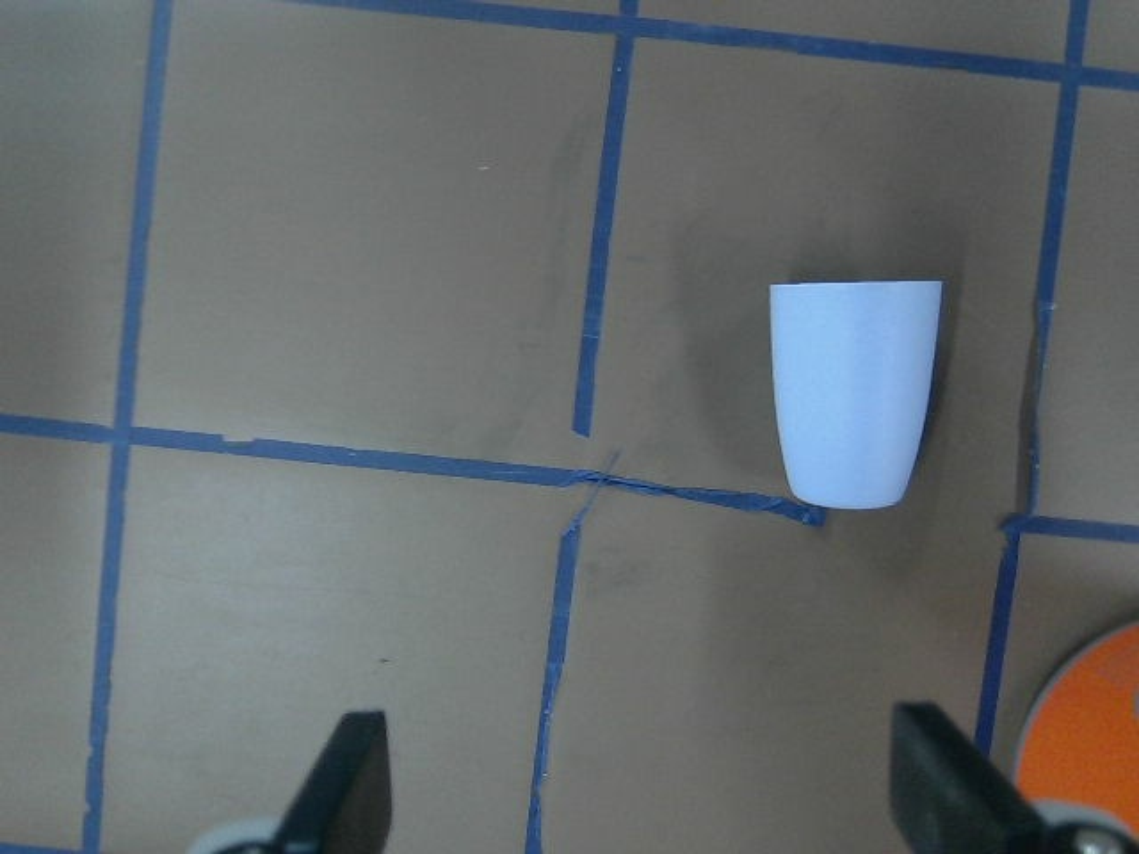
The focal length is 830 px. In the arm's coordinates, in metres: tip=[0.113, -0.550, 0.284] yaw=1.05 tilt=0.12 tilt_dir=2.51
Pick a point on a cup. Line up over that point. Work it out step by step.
Cup: at (851, 342)
Where the gripper would land: (594, 543)
Gap right in the image ≈ 0.118 m
Gap up in the image ≈ 0.099 m
Image right, in the arm's axes = (cos(yaw), sin(yaw)) = (cos(1.05), sin(1.05)) = (0.498, 0.867)
Image up, in the arm's axes = (-sin(yaw), cos(yaw)) = (-0.867, 0.498)
Move = gap right × image right + gap up × image up = 0.118 × (0.498, 0.867) + 0.099 × (-0.867, 0.498) = (-0.027, 0.152) m
Target = tip + move = (0.113, -0.550) + (-0.027, 0.152) = (0.086, -0.398) m
Distance to move = √((-0.027)² + 0.152²) = 0.154 m
Lined up already (within 0.02 m)? 0.154 ≥ 0.02, so no
